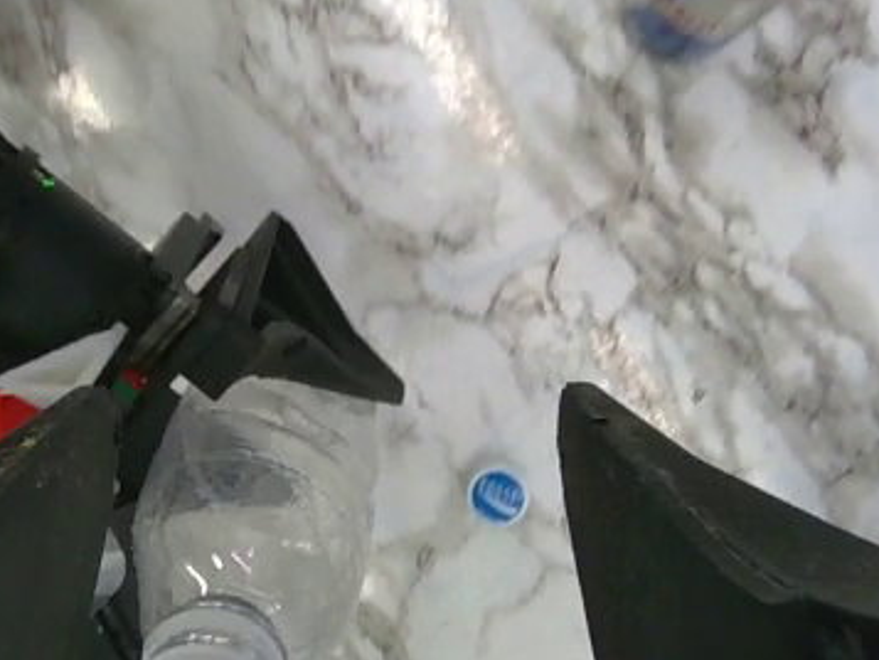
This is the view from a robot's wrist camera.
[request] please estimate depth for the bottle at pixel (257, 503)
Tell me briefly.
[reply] 23.5 centimeters from the camera.
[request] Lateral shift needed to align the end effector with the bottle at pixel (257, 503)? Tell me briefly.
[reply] Around 2.2 centimeters to the left.
